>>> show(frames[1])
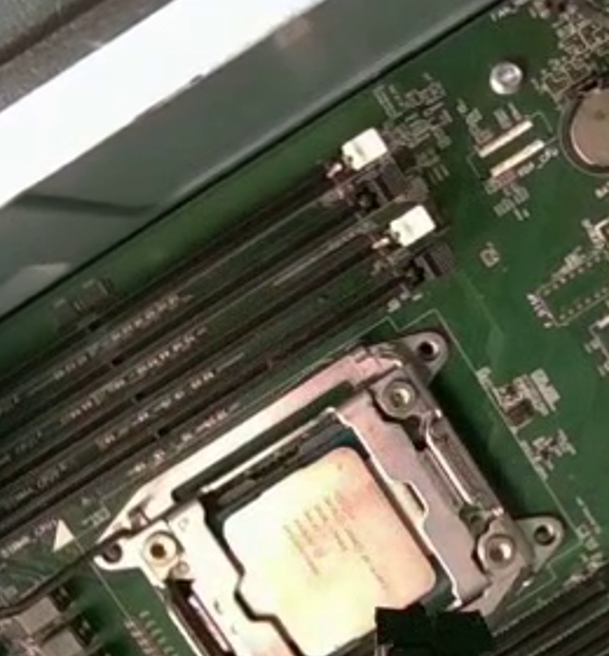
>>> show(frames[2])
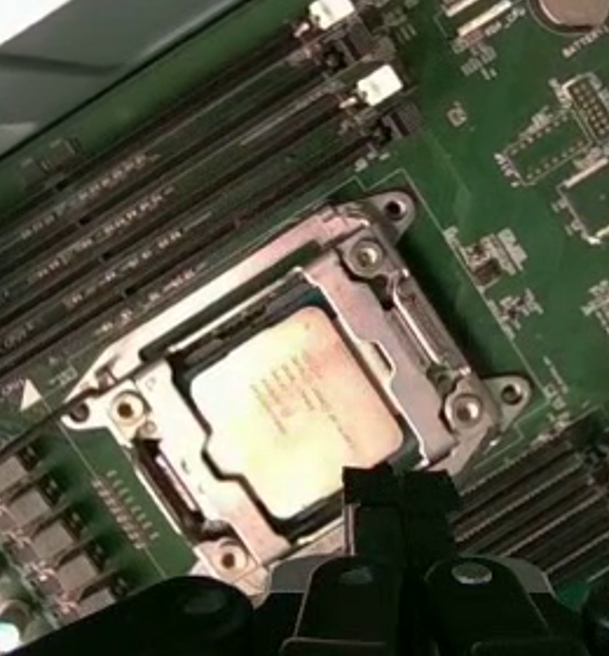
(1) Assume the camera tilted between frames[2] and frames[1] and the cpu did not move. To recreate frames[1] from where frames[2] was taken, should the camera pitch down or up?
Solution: up
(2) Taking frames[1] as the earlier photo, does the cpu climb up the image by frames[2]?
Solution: yes
